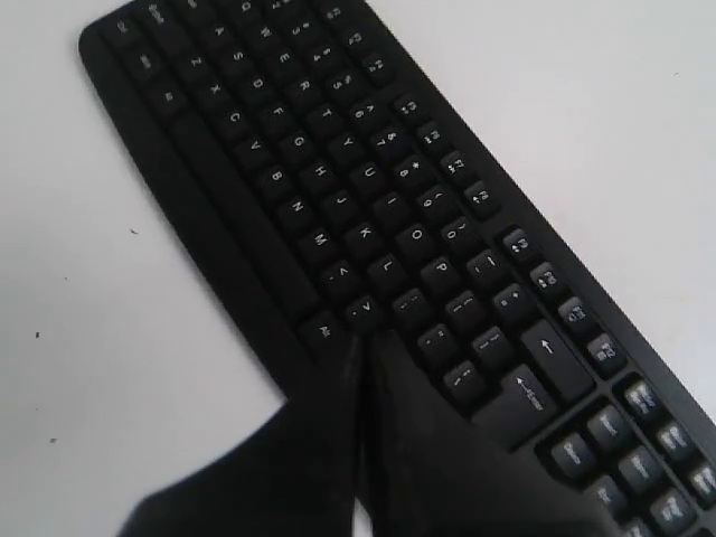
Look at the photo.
Estimate how far from the lens point 509,206 is. I need it in centimeters.
Answer: Approx. 26.0 cm.
Along the viewing direction, how far away is the keyboard at 337,190, in centimeters?
Answer: Approx. 26.3 cm.
Find the distance between point 492,363 and the camera. I need it in centimeters.
Answer: Approx. 23.8 cm.
